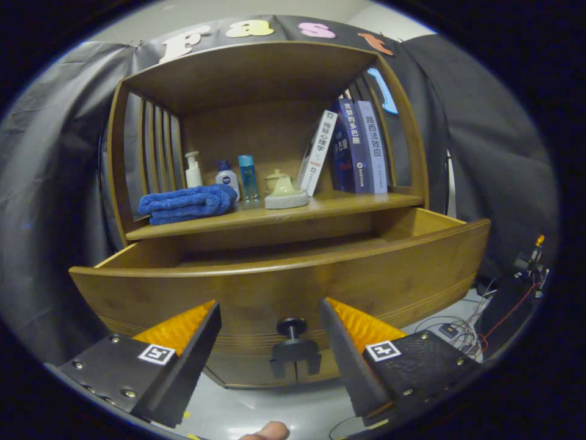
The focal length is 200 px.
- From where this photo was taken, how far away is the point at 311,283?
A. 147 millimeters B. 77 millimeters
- A. 147 millimeters
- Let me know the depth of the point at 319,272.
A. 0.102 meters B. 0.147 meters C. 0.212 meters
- B. 0.147 meters
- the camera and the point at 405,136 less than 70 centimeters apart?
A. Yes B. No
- A. Yes
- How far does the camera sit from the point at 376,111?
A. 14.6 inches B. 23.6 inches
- A. 14.6 inches
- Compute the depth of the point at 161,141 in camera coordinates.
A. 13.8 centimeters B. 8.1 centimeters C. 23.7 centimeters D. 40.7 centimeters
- D. 40.7 centimeters
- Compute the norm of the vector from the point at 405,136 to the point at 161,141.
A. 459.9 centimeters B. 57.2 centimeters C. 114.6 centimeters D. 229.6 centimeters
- B. 57.2 centimeters
